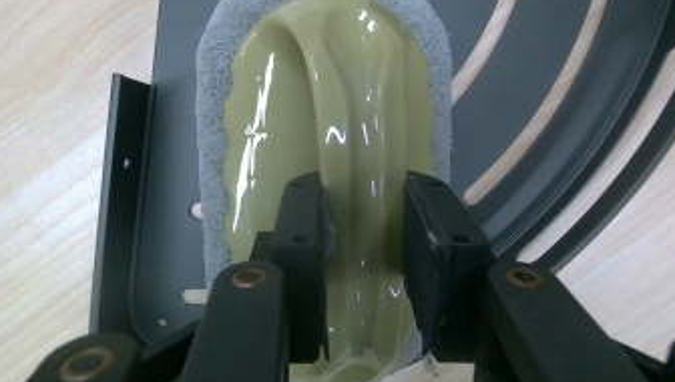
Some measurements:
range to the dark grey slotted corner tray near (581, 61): 201 mm.
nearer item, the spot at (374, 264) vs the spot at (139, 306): The spot at (374, 264).
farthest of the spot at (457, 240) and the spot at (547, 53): The spot at (547, 53).
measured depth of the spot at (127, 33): 182 mm.
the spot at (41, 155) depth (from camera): 186 mm.
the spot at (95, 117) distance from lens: 186 mm.
